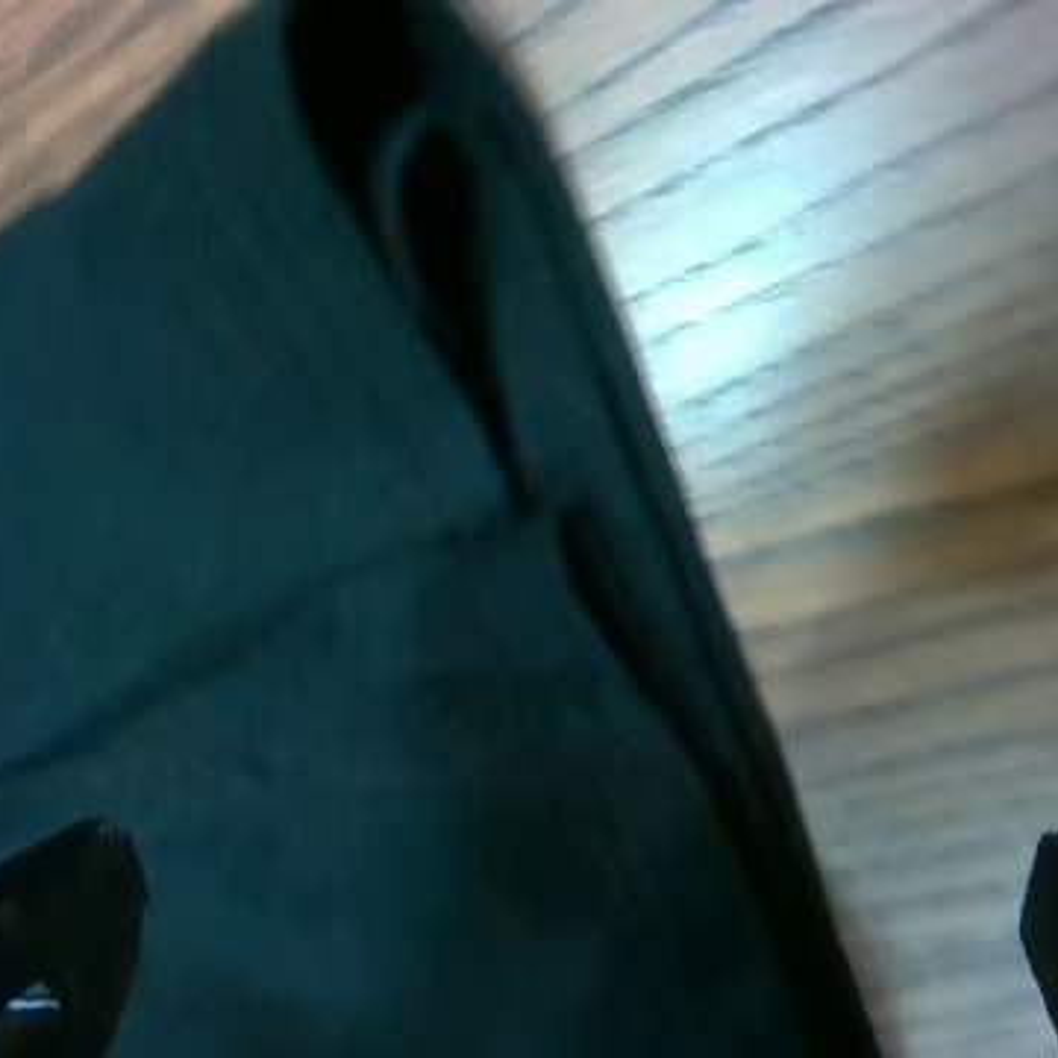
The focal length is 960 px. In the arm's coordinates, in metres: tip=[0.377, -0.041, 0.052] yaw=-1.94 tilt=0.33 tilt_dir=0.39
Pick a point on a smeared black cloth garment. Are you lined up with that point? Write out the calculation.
Smeared black cloth garment: at (174, 542)
Going straight down, the gripper lands at: (668, 680)
Gap right in the picture: about -0.088 m
Gap up in the picture: about 0.017 m
Picture right, in the arm's axes = (cos(yaw), sin(yaw)) = (cos(-1.94), sin(-1.94)) = (-0.361, -0.933)
Picture up, in the arm's axes = (-sin(yaw), cos(yaw)) = (0.933, -0.361)
Move = gap right * picture right + gap up * picture up = -0.088 * (-0.361, -0.933) + 0.017 * (0.933, -0.361) = (0.048, 0.076) m
Goal = tip + move = (0.377, -0.041) + (0.048, 0.076) = (0.425, 0.035) m
Distance to move = sqrt(0.048^2 + 0.076^2) = 0.090 m
Lined up (within 0.02 m)? 0.090 >= 0.02, so no
